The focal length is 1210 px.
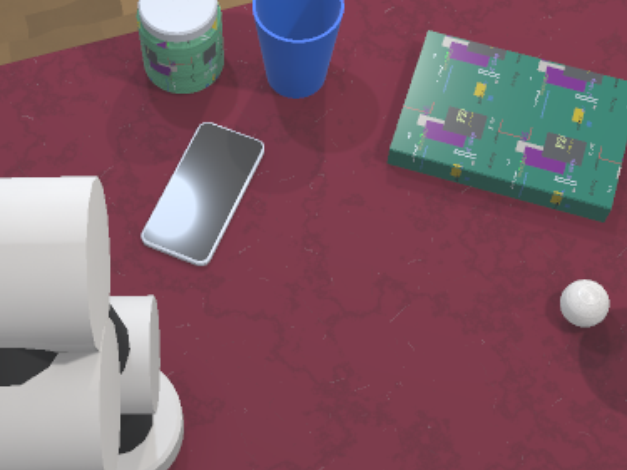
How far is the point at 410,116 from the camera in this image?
3.891 feet

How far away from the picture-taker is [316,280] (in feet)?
3.716

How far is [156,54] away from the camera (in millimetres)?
1167

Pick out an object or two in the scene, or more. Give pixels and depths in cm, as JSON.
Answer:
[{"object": "book", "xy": [515, 126], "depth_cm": 118.4}, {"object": "jar", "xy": [181, 32], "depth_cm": 113.5}, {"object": "ball", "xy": [584, 303], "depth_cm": 108.5}, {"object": "phone", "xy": [203, 194], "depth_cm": 116.1}]

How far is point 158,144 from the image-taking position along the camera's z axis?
1.195m

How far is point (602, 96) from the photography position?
3.945 feet

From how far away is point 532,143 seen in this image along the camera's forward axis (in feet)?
3.857

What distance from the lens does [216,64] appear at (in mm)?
1205

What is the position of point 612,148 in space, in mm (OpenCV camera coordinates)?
(285, -83, 1176)

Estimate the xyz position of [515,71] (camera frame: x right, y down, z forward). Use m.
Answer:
(0.199, -0.162, 1.213)

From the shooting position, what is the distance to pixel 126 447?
1.003 m
